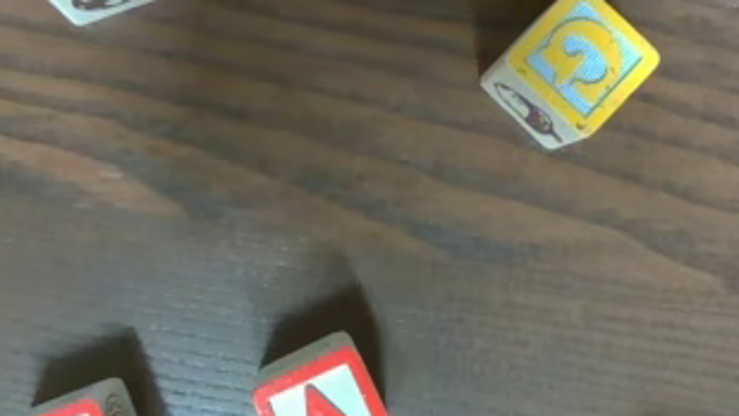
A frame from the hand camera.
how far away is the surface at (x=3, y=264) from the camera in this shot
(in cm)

~22.1 cm.

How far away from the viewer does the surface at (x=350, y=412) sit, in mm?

~199 mm.

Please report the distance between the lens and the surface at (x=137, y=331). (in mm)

~224 mm.

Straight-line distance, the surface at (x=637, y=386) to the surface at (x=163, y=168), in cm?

~15.3 cm.

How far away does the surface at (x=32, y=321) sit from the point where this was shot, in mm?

~221 mm.

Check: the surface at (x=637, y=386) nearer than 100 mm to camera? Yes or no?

No.

